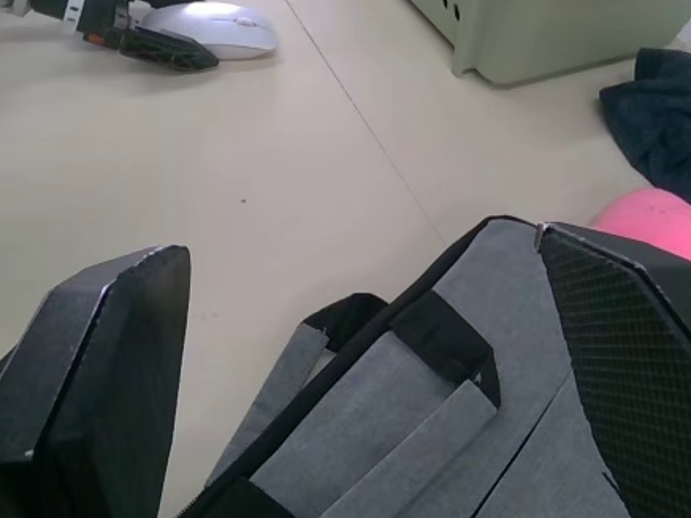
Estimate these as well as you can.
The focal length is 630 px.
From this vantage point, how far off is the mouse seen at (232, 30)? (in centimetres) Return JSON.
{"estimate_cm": 49.5}

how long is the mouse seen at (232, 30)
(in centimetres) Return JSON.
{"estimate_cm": 10.4}

